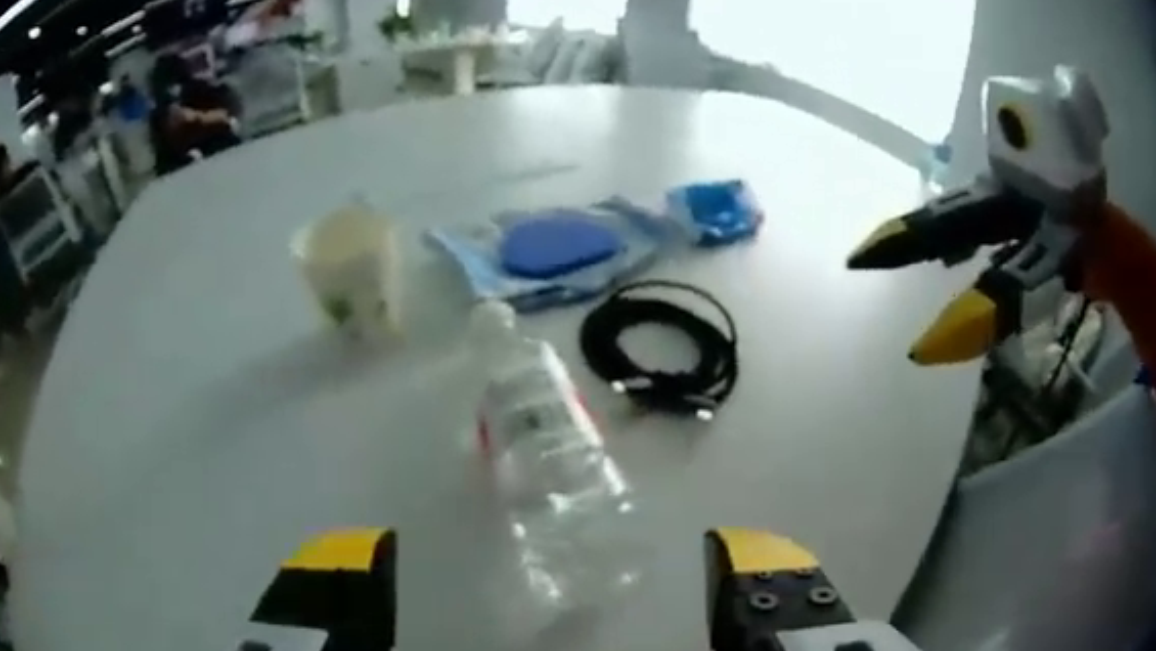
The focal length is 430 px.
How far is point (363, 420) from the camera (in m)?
0.24
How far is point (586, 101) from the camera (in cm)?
92.0
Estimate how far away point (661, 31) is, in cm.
123.9
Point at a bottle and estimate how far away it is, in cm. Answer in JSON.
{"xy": [563, 490], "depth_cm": 17.6}
